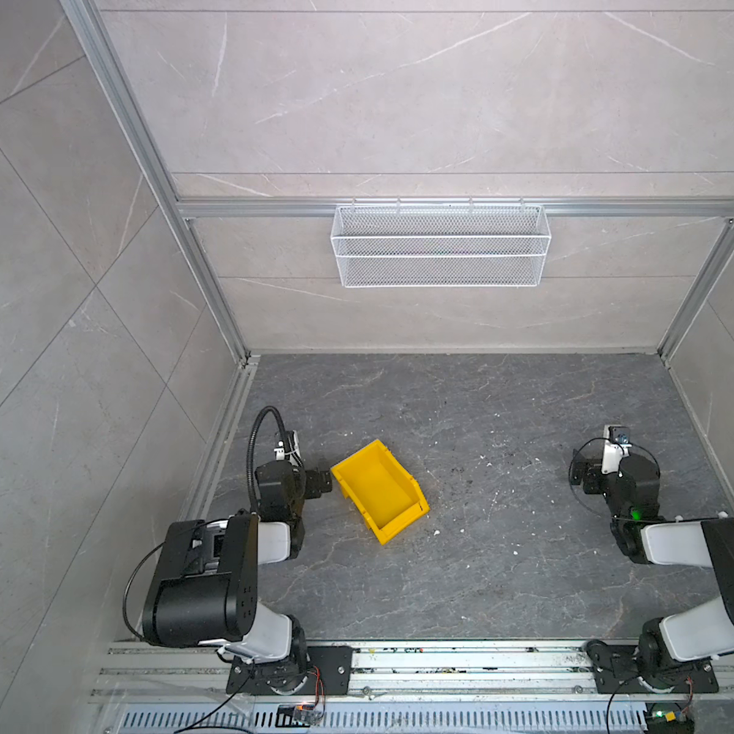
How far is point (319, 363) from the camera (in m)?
1.213
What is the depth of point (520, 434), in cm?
106.4
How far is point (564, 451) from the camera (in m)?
1.036
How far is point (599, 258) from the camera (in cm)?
105.8
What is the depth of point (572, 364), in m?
1.217
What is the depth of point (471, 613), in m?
0.810
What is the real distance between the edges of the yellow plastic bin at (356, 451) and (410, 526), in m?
0.190
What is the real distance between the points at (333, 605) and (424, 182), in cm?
84.4
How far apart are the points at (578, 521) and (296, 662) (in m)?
0.586
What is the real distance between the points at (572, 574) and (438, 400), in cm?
49.5
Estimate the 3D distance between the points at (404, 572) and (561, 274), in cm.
75.9
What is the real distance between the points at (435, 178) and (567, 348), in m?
0.617
